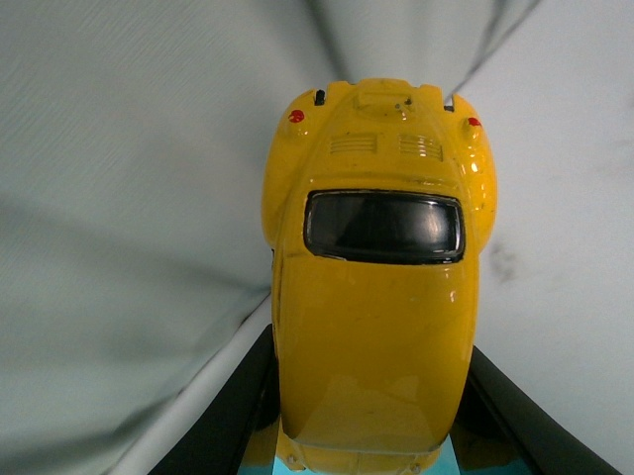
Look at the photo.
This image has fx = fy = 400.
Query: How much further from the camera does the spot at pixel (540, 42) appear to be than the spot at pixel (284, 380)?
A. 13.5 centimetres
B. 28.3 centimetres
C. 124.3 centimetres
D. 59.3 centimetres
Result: B
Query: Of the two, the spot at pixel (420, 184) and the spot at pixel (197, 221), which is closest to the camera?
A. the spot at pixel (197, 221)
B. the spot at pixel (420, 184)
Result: B
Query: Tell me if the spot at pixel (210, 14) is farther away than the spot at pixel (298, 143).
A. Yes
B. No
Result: A
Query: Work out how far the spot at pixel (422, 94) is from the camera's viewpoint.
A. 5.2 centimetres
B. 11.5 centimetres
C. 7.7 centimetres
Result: C
